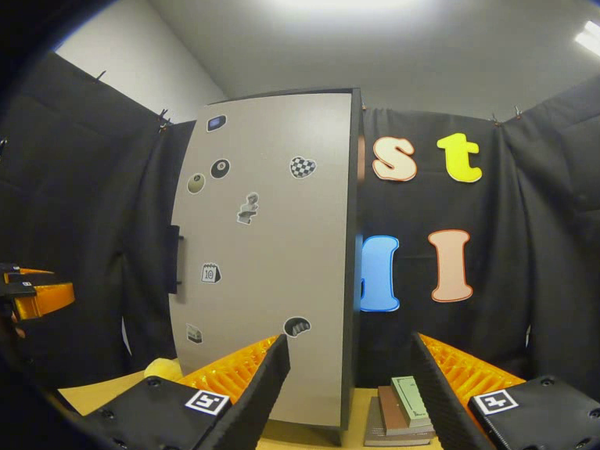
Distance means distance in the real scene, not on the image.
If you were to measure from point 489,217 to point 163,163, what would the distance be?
4.971ft

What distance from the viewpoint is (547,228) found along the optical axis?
20.35 inches

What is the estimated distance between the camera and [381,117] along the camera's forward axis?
977 millimetres

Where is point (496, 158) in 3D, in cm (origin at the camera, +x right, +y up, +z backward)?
(80.1, 33.7, -77.8)

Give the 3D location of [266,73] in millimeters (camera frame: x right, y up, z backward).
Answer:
(-428, 1720, -2107)

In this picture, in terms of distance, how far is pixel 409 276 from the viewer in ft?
2.60

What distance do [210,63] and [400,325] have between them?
2882 millimetres

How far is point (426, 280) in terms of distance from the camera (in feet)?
2.54

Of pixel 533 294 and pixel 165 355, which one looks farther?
pixel 165 355

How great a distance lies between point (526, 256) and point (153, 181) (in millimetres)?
1676

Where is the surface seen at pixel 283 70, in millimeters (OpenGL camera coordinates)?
(-251, 1714, -2044)

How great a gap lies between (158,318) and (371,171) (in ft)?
4.17

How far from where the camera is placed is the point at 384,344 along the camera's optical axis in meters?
0.77

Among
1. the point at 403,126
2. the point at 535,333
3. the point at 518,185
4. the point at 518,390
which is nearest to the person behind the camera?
the point at 518,390

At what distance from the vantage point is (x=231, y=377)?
98 mm

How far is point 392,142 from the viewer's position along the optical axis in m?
0.92

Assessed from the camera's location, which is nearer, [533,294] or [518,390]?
[518,390]

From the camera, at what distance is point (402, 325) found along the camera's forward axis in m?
0.77

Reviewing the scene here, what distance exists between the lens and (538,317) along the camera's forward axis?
1.538ft

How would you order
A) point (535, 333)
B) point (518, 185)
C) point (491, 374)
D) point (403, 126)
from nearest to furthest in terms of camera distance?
point (491, 374)
point (535, 333)
point (518, 185)
point (403, 126)

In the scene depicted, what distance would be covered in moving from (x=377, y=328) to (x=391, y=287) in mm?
176

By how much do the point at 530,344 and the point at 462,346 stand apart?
0.28 meters

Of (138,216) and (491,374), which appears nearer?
(491,374)
